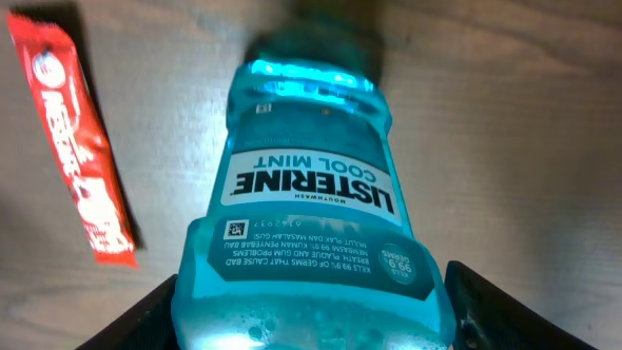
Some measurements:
(1) Quick one: the bottle at (x=307, y=195) nearer the lens than the point at (x=64, y=101)? Answer yes or no.
Solution: yes
(2) How long would a straight line from the bottle at (x=307, y=195) to the point at (x=13, y=278) be?
Solution: 27.3 cm
(3) Compare the depth of the point at (x=559, y=77) and the point at (x=290, y=82); which is closer to the camera?
Solution: the point at (x=290, y=82)
(4) Judging by depth only, is the point at (x=555, y=11) nearer to the viewer than the point at (x=375, y=225)? Answer yes or no.
Solution: no
(5) depth from camera for the point at (x=490, y=117)
Solution: 19.5 cm
(6) Taking 20 cm as the threshold, is the point at (x=13, y=278) beyond it from the camera? Answer yes or no.
Solution: yes
